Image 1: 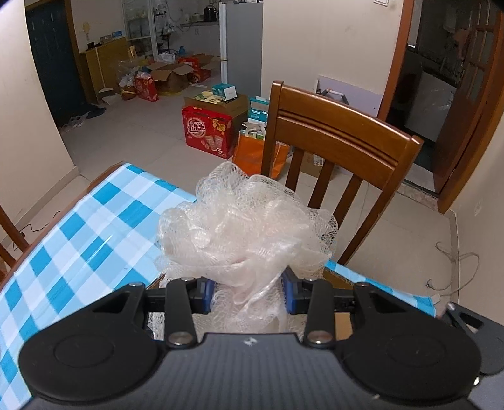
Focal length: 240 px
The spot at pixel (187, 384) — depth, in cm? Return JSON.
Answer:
{"estimate_cm": 4.1}
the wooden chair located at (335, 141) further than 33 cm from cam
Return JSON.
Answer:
{"estimate": true}
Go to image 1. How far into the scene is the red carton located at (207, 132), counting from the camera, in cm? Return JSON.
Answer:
{"estimate_cm": 166.0}
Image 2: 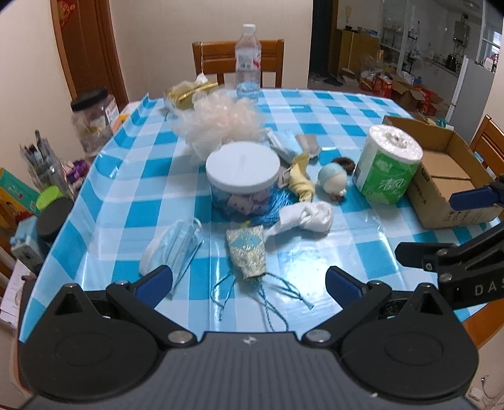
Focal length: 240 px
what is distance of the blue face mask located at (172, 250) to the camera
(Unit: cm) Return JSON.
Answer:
{"estimate_cm": 25.9}
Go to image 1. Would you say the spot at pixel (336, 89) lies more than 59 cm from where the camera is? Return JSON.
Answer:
{"estimate": true}
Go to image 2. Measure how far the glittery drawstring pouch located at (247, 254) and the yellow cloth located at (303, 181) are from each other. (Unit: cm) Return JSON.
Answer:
{"estimate_cm": 14.6}
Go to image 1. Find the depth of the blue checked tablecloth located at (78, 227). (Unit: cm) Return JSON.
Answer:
{"estimate_cm": 39.2}
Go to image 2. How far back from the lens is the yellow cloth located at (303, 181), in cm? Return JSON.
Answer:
{"estimate_cm": 34.4}
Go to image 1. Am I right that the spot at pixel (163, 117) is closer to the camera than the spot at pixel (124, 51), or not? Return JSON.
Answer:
{"estimate": true}
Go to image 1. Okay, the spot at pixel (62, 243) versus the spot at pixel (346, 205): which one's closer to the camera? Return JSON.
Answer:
{"estimate": "spot at pixel (62, 243)"}
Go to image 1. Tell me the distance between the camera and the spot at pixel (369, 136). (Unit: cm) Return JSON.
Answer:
{"estimate_cm": 48.2}
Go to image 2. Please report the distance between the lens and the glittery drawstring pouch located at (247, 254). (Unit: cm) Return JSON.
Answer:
{"estimate_cm": 26.7}
